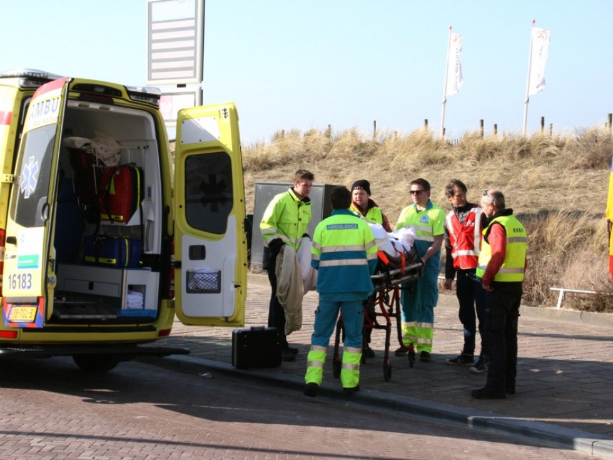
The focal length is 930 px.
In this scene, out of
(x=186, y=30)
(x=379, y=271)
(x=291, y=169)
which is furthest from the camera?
(x=291, y=169)

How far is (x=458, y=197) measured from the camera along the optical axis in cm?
989

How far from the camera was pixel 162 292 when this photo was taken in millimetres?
8936

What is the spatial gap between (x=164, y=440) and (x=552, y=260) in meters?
10.4

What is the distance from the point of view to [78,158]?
31.6 ft

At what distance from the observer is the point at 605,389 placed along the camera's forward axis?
8.78 m

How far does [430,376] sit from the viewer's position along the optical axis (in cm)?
938

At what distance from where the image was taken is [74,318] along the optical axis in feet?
27.0

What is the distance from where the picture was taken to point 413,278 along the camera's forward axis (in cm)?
973

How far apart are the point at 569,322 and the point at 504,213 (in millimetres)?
5523

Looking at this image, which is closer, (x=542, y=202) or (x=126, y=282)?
(x=126, y=282)

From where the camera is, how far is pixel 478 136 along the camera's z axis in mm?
27567

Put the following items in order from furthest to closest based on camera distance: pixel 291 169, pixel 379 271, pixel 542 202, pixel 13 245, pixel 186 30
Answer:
1. pixel 291 169
2. pixel 542 202
3. pixel 186 30
4. pixel 379 271
5. pixel 13 245

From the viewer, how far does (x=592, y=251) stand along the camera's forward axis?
16.0 meters

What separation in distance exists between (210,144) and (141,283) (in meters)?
1.51

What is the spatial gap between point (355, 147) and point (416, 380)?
2094 cm

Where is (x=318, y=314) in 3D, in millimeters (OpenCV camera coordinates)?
(106, 773, 8533)

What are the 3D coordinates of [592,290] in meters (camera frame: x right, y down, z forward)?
(4.22, 0.90, 13.82)

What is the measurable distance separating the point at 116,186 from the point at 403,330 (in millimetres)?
3652

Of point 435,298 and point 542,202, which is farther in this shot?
point 542,202

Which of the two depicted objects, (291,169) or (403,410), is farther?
(291,169)

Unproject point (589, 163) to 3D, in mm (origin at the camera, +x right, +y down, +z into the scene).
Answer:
(7309, -1712, 24173)

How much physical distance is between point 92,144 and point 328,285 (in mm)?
2889
